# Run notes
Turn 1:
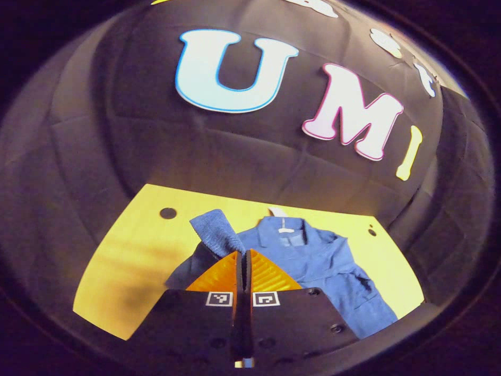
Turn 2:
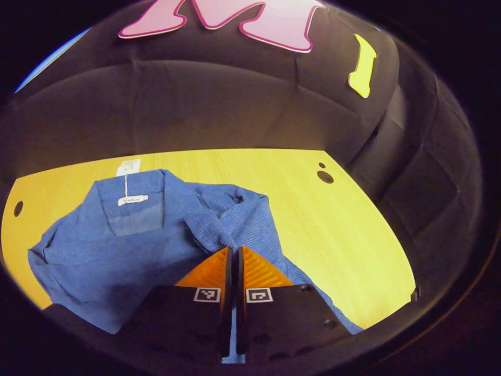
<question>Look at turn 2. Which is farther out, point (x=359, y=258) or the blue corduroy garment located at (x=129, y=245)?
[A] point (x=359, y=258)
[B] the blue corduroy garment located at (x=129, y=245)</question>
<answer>A</answer>
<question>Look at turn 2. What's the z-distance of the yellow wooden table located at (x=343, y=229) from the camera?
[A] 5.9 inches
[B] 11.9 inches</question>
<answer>B</answer>
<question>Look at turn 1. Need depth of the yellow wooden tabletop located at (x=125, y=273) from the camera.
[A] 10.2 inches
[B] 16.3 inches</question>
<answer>A</answer>
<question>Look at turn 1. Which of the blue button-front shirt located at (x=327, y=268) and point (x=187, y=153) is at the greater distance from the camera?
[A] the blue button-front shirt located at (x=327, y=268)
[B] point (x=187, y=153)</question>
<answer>B</answer>
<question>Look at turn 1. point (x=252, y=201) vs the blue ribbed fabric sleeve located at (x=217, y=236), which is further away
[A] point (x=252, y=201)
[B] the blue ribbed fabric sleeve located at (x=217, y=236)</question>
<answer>A</answer>
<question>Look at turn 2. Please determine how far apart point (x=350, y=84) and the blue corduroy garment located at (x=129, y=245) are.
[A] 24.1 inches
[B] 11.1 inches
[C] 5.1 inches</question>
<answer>A</answer>
